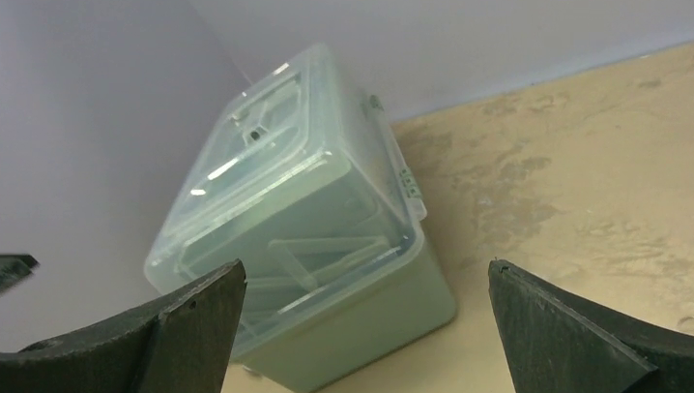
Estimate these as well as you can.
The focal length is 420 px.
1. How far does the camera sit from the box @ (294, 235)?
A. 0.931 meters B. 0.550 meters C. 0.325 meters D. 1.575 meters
C
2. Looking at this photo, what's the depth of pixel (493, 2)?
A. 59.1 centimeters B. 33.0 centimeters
A
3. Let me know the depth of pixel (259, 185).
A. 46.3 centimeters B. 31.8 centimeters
B
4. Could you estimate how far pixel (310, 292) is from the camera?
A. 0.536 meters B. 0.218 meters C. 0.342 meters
C
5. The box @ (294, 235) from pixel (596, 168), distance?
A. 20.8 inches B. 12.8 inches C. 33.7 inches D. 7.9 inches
B
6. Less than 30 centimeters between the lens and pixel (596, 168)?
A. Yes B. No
B
